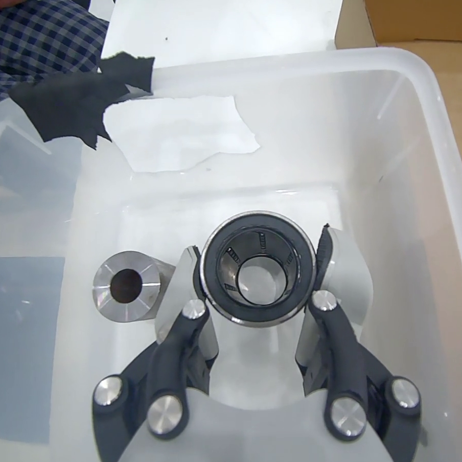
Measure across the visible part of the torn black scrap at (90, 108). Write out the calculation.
Actual size ≈ 2.9 cm
Edge pixels: (80, 72), (99, 136)
Size in the image = √((99 - 80)² + (136 - 72)²) = 67 px
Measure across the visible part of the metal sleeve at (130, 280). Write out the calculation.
Actual size ≈ 3.7 cm
Edge pixels: (114, 321), (142, 253)
Size in the image = √((142 - 114)² + (321 - 253)²) = 74 px
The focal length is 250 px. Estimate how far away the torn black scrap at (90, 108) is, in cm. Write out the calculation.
Distance from the camera = focal length · actual size / size in the image = 250 · 2.9 / 67 = 10.8 cm
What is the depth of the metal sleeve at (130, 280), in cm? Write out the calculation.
Distance from the camera = focal length · actual size / size in the image = 250 · 3.7 / 74 = 12.5 cm
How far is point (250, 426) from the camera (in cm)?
5.5
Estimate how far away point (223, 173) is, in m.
0.164
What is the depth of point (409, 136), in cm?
10.1
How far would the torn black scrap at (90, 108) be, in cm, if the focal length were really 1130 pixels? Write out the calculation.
Distance from the camera = focal length · actual size / size in the image = 1130 · 2.9 / 67 = 48.9 cm
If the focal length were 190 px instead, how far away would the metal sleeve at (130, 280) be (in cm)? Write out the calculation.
Distance from the camera = focal length · actual size / size in the image = 190 · 3.7 / 74 = 9.5 cm
